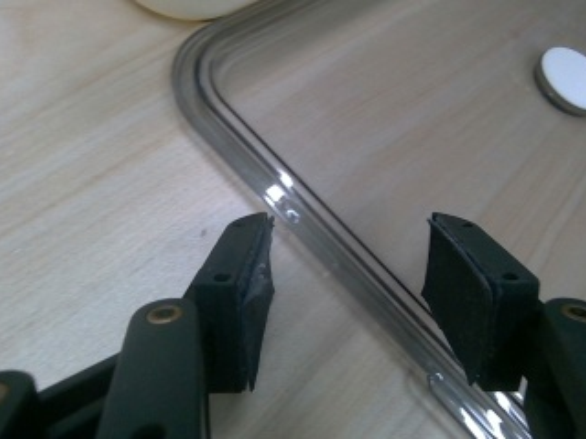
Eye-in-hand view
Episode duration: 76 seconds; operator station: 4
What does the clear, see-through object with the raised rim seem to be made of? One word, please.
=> Plastic
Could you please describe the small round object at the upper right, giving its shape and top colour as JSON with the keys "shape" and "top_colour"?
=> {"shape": "disc", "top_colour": "white"}
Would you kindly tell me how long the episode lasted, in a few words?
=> 76 seconds
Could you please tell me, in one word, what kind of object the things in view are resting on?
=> Table
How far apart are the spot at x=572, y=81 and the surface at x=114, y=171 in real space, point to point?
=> 19.1 cm
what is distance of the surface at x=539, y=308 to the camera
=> 6.5 cm
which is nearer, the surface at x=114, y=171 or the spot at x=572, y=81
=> the surface at x=114, y=171
